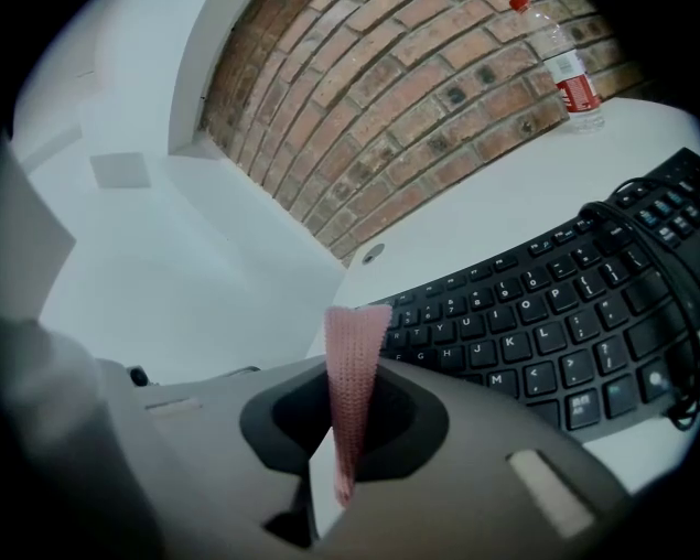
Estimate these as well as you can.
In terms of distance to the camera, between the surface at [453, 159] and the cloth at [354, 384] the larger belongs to the surface at [453, 159].
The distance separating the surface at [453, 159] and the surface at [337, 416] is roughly 0.43m.
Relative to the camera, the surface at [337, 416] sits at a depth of 0.08m.
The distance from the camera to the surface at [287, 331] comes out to 0.42m.
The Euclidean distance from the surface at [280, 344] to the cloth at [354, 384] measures 0.40m.
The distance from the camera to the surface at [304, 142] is 0.33m.
